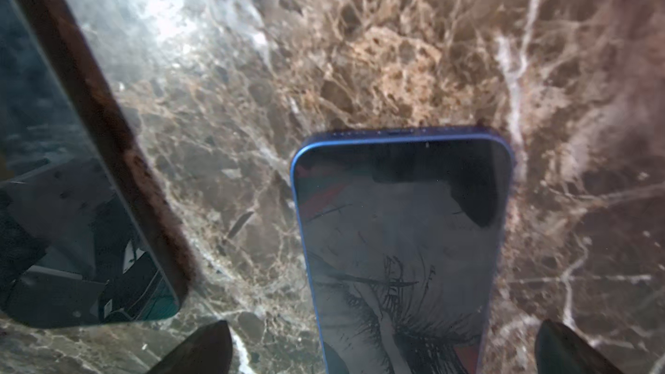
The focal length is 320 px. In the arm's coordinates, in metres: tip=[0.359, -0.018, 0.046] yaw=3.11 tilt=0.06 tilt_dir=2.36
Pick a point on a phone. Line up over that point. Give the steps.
Phone: at (400, 195)
Spot straight below the gripper: (377, 258)
Error right in the image ≈ 0.008 m
Error up in the image ≈ 0.027 m
Image right, in the arm's axes = (cos(yaw), sin(yaw)) = (cos(3.11), sin(3.11)) = (-1.000, 0.032)
Image up, in the arm's axes = (-sin(yaw), cos(yaw)) = (-0.032, -1.000)
Move = error right × image right + error up × image up = 0.008 × (-1.000, 0.032) + 0.027 × (-0.032, -1.000) = (-0.009, -0.027) m
Goal = tip + move = (0.359, -0.018) + (-0.009, -0.027) = (0.350, -0.045) m
Distance to move = √((-0.009)² + (-0.027)²) = 0.028 m
Lined up before the move (within 0.02 m)? 0.028 ≥ 0.02, so no
